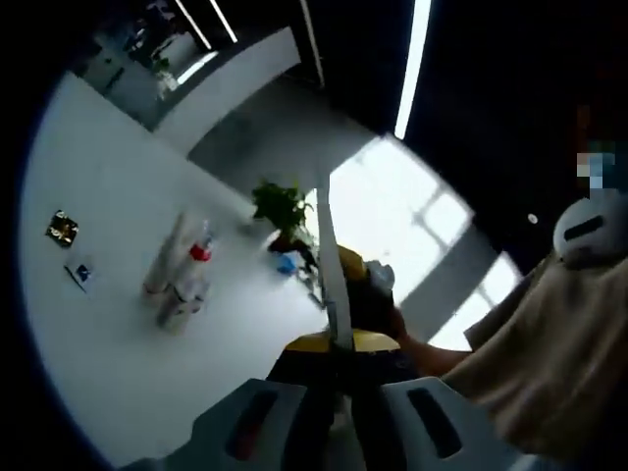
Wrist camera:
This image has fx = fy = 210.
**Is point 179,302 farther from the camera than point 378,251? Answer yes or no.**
no

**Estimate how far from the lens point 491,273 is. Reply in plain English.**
The distance from the camera to point 491,273 is 2.15 meters.

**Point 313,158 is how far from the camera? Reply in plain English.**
Looking through the camera, point 313,158 is about 2.52 meters away.

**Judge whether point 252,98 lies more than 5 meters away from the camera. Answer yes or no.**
no

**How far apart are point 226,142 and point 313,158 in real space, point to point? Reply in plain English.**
Between point 226,142 and point 313,158, the distance is 1.41 meters.

